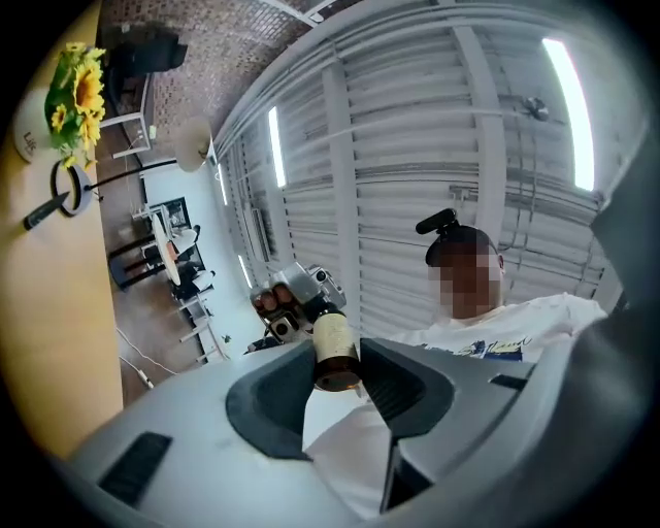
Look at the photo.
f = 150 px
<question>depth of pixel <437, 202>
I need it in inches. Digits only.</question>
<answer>62.2</answer>
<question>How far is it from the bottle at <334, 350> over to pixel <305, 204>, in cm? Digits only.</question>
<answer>290.7</answer>
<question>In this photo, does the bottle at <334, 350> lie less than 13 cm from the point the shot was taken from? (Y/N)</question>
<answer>Y.</answer>
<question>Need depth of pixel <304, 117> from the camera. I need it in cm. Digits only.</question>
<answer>201.6</answer>
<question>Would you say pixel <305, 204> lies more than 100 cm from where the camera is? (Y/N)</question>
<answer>Y.</answer>
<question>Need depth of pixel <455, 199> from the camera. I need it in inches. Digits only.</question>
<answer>56.6</answer>
